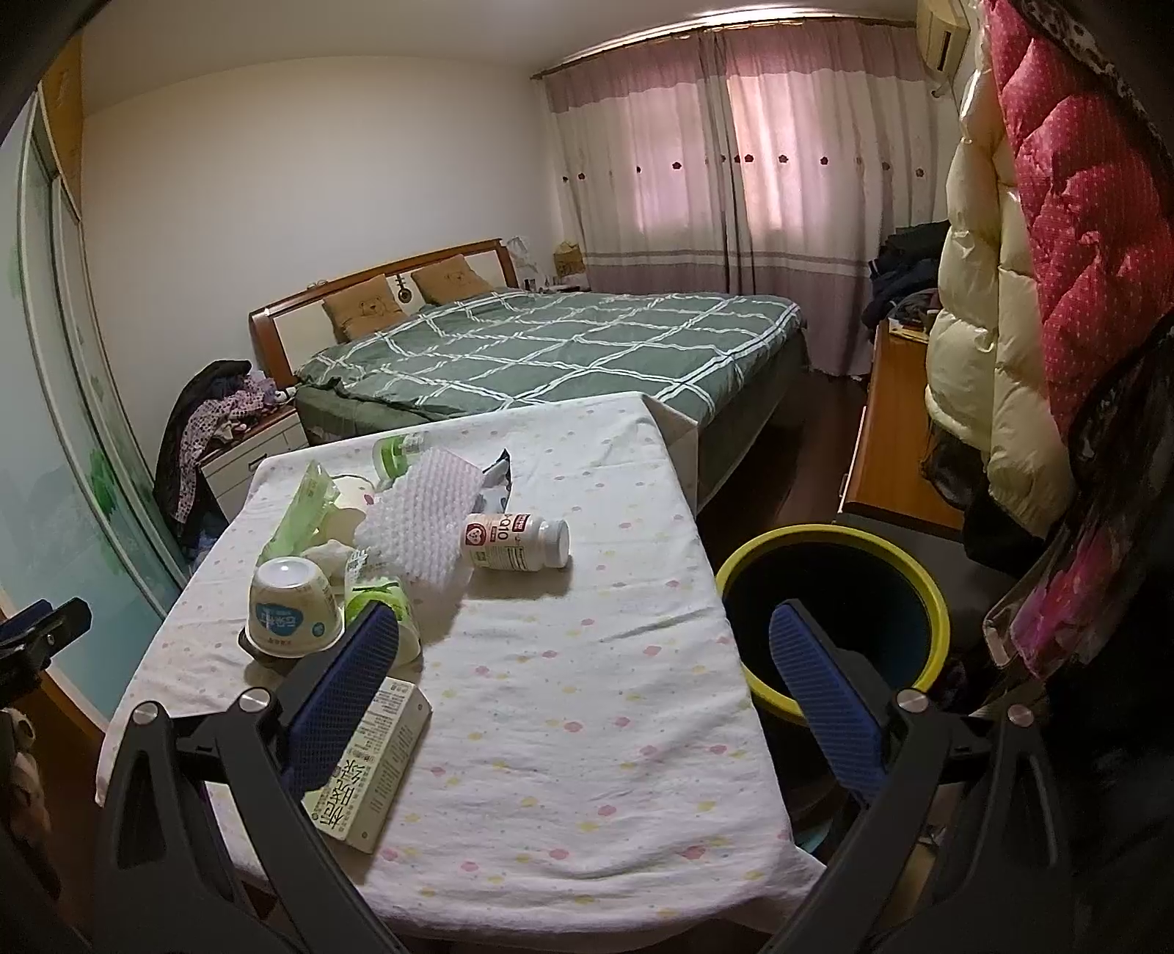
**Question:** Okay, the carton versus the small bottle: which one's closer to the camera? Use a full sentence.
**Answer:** When the carton and the small bottle are compared by distance to the camera, the closer is the carton.

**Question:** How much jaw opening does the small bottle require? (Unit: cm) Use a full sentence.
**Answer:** Side to side, the width of the small bottle is about 4.6 cm.

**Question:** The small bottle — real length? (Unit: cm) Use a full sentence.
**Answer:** Judging from the image, the small bottle is about 8.6 cm long.

